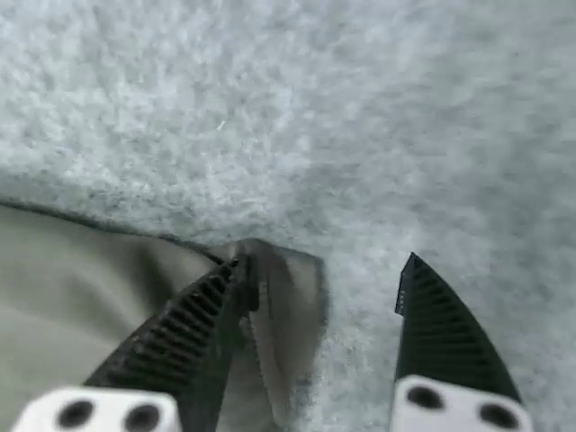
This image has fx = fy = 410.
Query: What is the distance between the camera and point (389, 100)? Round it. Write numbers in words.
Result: eleven centimetres
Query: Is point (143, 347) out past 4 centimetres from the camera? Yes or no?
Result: yes
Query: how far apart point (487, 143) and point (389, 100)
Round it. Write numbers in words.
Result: three centimetres
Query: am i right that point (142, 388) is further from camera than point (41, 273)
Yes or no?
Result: no
